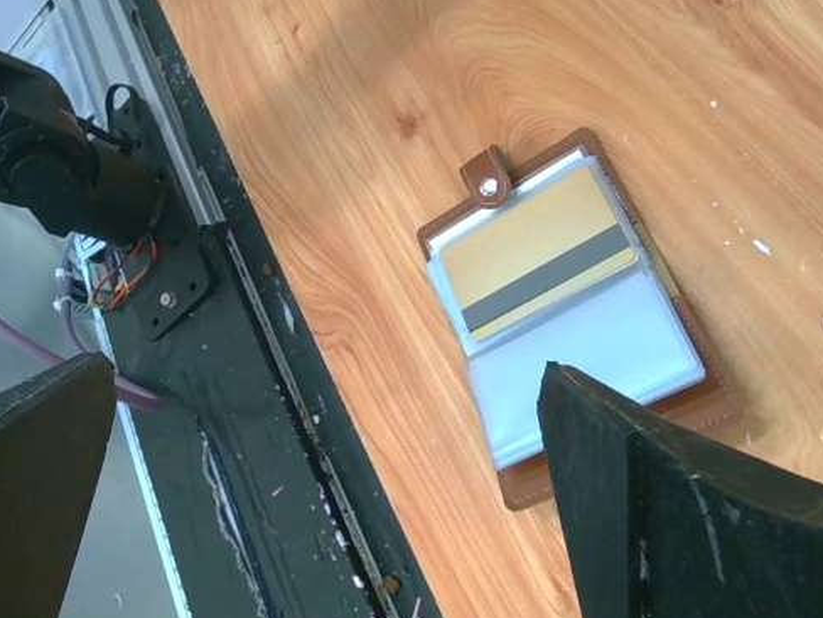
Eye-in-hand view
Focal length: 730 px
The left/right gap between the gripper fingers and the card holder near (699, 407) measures 14.0 cm to the right.
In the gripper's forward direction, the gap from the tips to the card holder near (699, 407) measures 6.2 cm.
